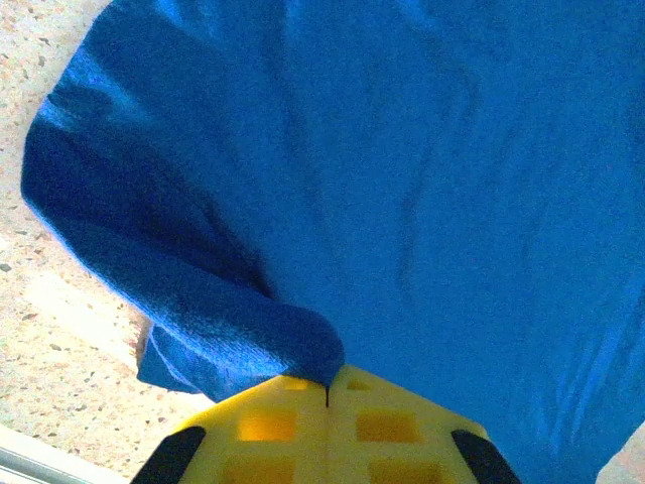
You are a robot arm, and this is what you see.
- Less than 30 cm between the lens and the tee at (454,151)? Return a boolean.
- True
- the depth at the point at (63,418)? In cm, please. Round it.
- I'd estimate 18 cm.
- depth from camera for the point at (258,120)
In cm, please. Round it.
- I'd estimate 17 cm.
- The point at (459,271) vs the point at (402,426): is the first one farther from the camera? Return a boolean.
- True
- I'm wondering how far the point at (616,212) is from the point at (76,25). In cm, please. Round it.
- 38 cm
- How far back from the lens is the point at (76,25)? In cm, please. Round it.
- That's 14 cm.
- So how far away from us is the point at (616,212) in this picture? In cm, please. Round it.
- 32 cm from the camera.
